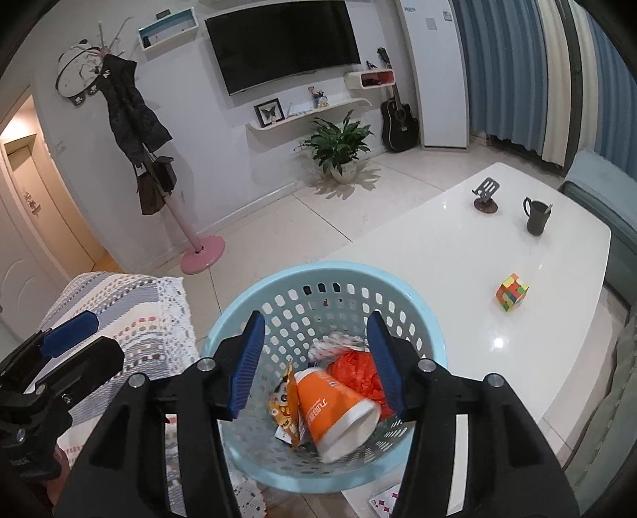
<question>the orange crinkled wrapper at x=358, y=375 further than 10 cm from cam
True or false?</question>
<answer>True.</answer>
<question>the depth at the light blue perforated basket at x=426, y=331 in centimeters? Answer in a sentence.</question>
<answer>In this image, the depth of the light blue perforated basket at x=426, y=331 is roughly 22.1 cm.</answer>
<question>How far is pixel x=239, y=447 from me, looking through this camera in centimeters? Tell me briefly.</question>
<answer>The camera depth at pixel x=239, y=447 is 18.0 cm.</answer>
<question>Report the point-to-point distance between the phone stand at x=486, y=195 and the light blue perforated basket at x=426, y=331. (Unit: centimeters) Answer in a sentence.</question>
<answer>Measured point to point, the phone stand at x=486, y=195 and the light blue perforated basket at x=426, y=331 are 69.6 cm apart.</answer>
